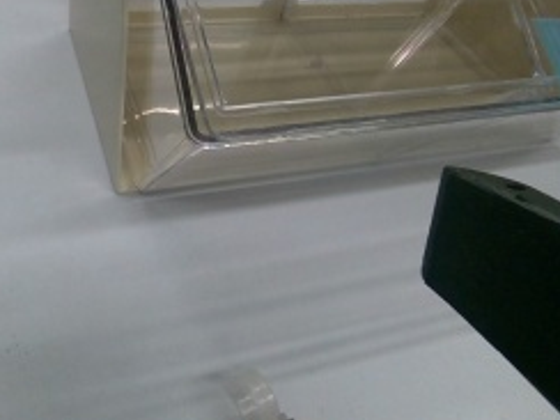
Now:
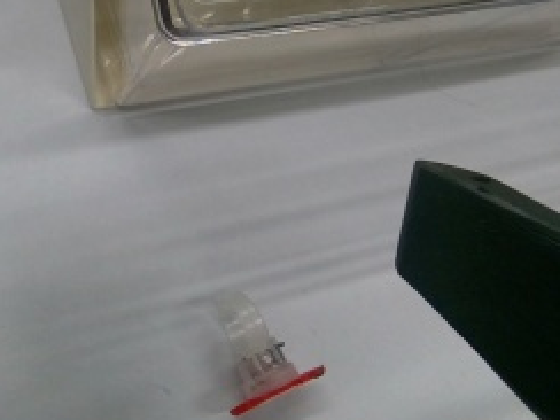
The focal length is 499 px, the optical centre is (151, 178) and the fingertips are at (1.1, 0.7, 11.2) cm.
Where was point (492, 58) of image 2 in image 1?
[481, 154]
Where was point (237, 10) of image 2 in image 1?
[252, 119]
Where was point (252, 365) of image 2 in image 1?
out of view
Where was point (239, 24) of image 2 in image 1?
[255, 132]
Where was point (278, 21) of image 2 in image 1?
[288, 130]
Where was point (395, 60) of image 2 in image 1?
[392, 155]
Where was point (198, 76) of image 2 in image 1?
[214, 166]
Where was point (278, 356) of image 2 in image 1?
out of view
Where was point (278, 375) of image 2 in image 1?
out of view
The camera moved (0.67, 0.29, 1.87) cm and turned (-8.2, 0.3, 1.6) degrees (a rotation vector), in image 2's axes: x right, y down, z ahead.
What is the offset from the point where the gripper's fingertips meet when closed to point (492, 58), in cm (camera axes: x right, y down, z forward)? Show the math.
In image 1: (481, 154)
Lens distortion: small, but the parallax is too slight for a reliable depth
Depth by eye ≈ 24.2 cm
Right of the camera ≈ 16.7 cm
Down from the camera ≈ -5.9 cm
Offset = (right, down, depth) - fingertips = (16.7, -5.9, 24.2) - (1.1, 0.7, 11.2) = (15.6, -6.6, 13.0) cm
Between the fingers? no
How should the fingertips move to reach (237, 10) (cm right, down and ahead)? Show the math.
In image 1: (252, 119)
Lens distortion: small
With the camera's turn undone = (252, 119) rotated by (8.2, -0.3, -1.6) degrees = (249, 42)
Parallax in y = 42 - 10 = 32 px
Pixels from centre = 42 - 178 = -136 px
Depth = (focal length × move down - pixels from centre × move ahead) / parallax = (499 × 0.29 - (-136) × 1.87) / 32 = (144.71 - (-254.32)) / 32 = 399.03 / 32 = 12.5 cm
Right of the camera = (x - centre x) × depth / focal length = (237 - 151) × 12.5 / 499 = 2.2 cm
Down from the camera = (y - centre y) × depth / focal length = (10 - 178) × 12.5 / 499 = -4.2 cm
Offset = (right, down, depth) - fingertips = (2.2, -4.2, 12.5) - (1.1, 0.7, 11.2) = (1.1, -4.9, 1.3) cm
Between the fingers? no
